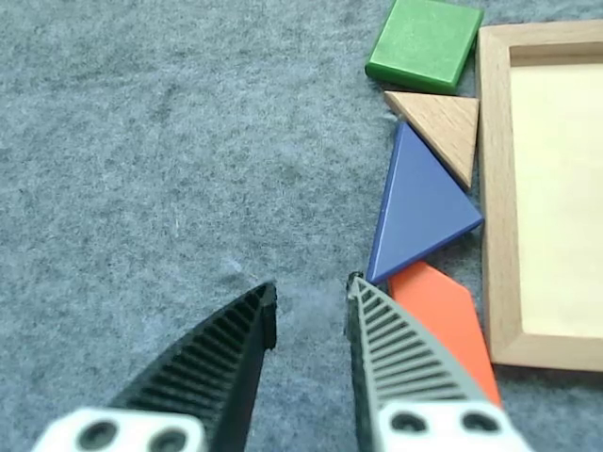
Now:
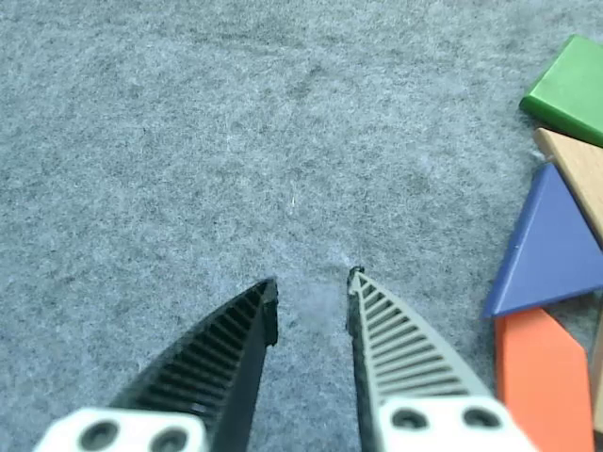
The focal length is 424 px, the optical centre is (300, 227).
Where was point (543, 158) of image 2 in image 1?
[395, 119]
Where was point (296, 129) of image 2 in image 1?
[166, 151]
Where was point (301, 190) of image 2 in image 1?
[182, 210]
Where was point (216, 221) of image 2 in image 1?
[110, 263]
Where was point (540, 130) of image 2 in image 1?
[386, 93]
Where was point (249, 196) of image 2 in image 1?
[135, 229]
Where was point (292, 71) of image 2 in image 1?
[150, 95]
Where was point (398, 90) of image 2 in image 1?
[252, 89]
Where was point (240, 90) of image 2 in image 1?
[106, 127]
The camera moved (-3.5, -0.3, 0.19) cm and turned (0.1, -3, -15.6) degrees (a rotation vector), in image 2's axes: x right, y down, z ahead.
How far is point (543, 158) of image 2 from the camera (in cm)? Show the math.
In image 1: (395, 119)
Lens distortion: small
With the camera's turn undone = (395, 119) rotated by (-0.1, 3, 15.6) degrees = (444, 151)
Disparity in x = 444 - 543 = -99 px
Pixels from centre = 444 - 300 = 144 px
Depth = (focal length · move right - pixels from centre · move ahead) / disparity = (424 · (-3.5) - 144 · 0.19) / (-99) = (-1484 - 27.36) / (-99) = -1511.36 / (-99) = 15.3 cm
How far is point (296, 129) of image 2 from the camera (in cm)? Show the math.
In image 1: (166, 151)
Lens distortion: small
With the camera's turn undone = (166, 151) rotated by (-0.1, 3, 15.6) degrees = (215, 123)
Disparity in x = 215 - 296 = -81 px
Pixels from centre = 215 - 300 = -85 px
Depth = (focal length · move right - pixels from centre · move ahead) / disparity = (424 · (-3.5) - (-85) · 0.19) / (-81) = (-1484 - (-16.15)) / (-81) = -1467.85 / (-81) = 18.1 cm
